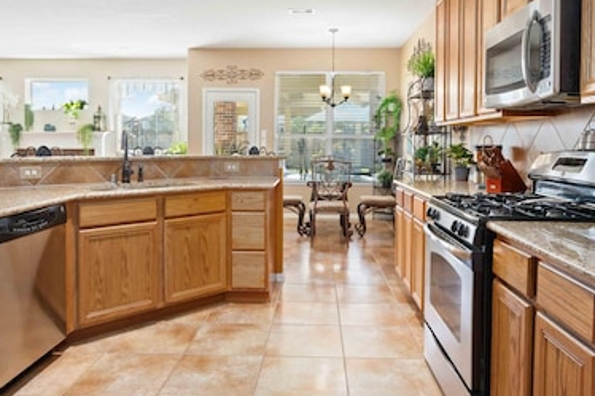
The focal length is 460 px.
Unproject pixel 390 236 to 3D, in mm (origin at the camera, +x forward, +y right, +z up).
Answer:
(5785, 1166, -455)

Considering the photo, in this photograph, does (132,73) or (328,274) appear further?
(132,73)

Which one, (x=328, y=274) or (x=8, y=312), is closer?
(x=8, y=312)

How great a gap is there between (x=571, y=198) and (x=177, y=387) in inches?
81.0

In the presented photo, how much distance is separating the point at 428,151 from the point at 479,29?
1.86 m

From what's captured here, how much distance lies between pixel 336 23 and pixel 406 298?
3480 millimetres

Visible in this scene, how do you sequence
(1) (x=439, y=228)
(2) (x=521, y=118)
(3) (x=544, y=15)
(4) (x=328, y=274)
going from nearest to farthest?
(3) (x=544, y=15) < (1) (x=439, y=228) < (2) (x=521, y=118) < (4) (x=328, y=274)

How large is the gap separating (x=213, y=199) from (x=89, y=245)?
0.86 m

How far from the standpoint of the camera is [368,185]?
23.9 ft

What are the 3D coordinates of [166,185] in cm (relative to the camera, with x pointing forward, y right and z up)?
(324, -91, 10)

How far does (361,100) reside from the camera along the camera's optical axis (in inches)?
286

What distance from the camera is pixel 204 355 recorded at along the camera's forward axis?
266cm

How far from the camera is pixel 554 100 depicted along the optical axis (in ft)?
6.45

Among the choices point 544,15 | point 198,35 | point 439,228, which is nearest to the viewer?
point 544,15

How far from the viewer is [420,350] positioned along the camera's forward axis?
2.70 meters

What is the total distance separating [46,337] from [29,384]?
233mm

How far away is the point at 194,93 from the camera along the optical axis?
7204 mm

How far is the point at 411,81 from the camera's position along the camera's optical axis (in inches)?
241

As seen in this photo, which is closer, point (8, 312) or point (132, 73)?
point (8, 312)

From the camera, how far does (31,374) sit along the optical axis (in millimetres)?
2479

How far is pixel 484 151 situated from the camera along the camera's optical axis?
3.12 m

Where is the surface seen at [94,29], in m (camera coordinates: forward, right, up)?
(6.04, -2.69, 2.26)

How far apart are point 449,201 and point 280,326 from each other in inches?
54.6
